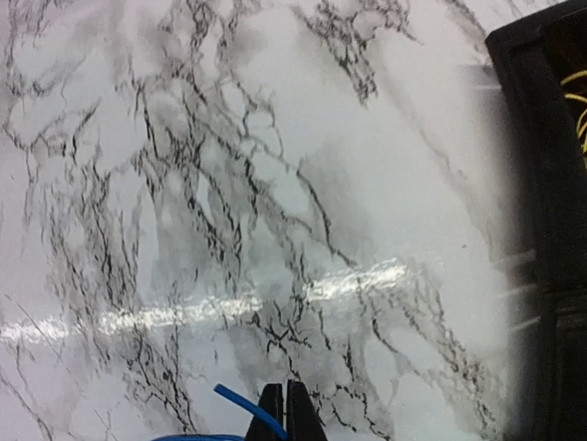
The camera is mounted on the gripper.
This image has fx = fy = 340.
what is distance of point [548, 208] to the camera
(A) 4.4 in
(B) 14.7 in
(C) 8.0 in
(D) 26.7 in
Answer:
(A)
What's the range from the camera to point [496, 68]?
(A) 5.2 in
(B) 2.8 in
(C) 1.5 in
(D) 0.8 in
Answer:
(A)
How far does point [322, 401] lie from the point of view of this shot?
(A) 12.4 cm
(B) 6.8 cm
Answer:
(A)
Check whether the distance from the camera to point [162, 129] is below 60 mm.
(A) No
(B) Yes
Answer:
(A)
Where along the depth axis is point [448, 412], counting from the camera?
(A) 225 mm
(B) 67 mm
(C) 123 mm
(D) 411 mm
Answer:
(C)
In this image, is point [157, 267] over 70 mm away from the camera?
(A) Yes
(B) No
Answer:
(A)
